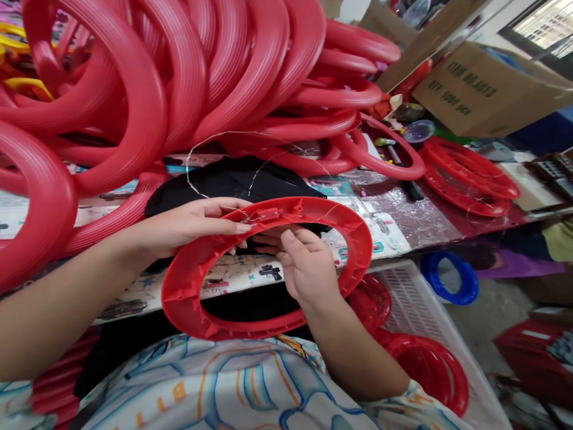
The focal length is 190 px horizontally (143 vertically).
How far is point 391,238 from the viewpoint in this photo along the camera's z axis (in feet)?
1.327

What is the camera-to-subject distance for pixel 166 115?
21.0cm

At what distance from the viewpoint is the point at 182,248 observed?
0.578ft

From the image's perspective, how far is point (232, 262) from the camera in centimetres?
26.3

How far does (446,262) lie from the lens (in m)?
1.227

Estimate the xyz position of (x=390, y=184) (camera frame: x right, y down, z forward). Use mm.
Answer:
(236, -95, 492)

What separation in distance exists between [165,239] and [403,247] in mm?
414

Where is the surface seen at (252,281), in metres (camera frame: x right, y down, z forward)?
(-0.049, 0.123, 0.264)

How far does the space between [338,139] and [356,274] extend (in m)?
0.332

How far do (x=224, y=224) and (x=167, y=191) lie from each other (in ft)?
0.526

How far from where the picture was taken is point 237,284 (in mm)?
254

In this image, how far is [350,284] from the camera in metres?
0.324

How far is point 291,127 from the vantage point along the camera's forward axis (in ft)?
1.016

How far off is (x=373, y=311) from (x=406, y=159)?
72.0 cm

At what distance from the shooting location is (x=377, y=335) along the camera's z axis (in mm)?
810

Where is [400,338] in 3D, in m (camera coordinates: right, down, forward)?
(0.427, 0.631, 0.818)

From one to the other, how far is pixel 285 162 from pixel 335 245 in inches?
8.37
